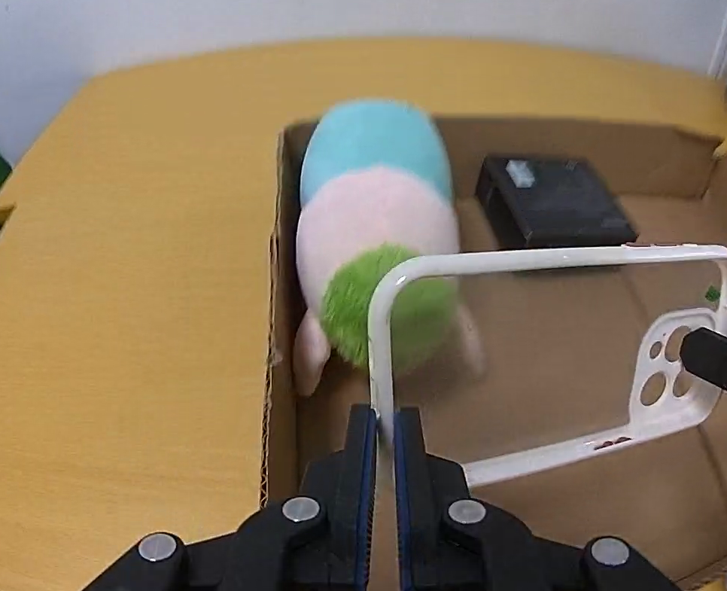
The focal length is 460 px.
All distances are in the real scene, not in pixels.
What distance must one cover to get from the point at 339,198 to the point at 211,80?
1.593ft

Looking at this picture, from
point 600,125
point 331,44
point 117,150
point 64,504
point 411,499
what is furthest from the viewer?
point 331,44

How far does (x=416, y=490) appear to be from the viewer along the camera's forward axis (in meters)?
0.085

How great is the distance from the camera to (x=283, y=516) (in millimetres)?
74

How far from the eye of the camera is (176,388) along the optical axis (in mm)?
267

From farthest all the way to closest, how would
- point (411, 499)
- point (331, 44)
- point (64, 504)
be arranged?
point (331, 44)
point (64, 504)
point (411, 499)

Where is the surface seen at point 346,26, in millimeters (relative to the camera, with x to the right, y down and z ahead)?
(-33, -451, 686)

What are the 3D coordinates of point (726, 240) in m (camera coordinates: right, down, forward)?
(0.364, -0.056, 0.360)

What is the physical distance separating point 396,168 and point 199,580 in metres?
0.220

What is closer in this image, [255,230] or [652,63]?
[255,230]

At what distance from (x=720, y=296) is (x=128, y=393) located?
12.57 inches

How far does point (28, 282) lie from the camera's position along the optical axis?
0.329 metres

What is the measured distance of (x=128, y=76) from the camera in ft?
2.085

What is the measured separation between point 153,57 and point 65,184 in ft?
1.246

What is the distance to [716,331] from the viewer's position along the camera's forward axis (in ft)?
0.470

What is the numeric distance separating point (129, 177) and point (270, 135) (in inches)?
6.15

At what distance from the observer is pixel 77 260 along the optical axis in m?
0.344

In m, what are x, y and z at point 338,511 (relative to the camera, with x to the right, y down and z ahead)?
(-0.005, 0.040, 0.080)

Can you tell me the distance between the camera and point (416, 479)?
88 millimetres

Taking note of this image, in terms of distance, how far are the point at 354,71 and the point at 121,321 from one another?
46.9 cm

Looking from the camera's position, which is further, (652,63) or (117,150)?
(652,63)

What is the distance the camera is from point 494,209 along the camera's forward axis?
34.1 centimetres
